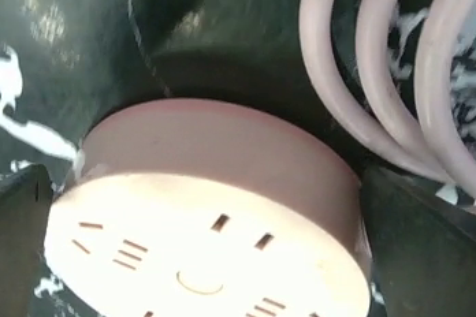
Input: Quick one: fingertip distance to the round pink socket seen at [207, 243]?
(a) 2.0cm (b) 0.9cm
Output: (a)
